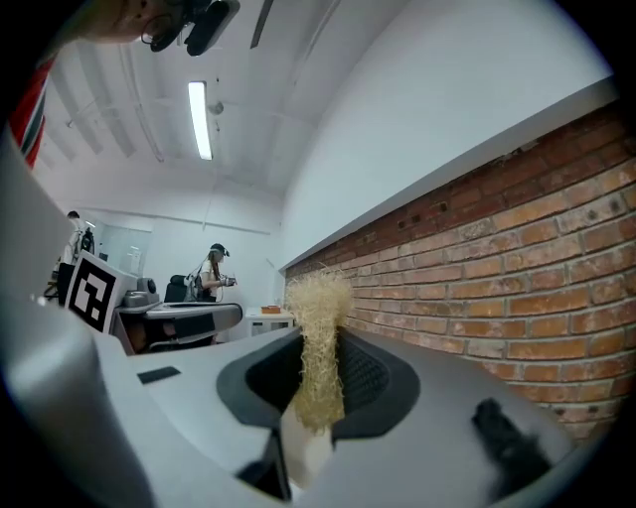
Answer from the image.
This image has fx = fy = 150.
### From where this photo was taken, how far away is point (283,311)? Roughly is fine.
It's roughly 7 feet from the lens.

### Which one is more in the foreground, the scrubber near (319,309) or point (414,184)?
The scrubber near (319,309) is closer.

### Point (182,238): more than 3 feet from the lens or not? True or false?
True

### Work out which of point (297,159) and point (323,336) is closer to the camera.
Should be point (323,336).

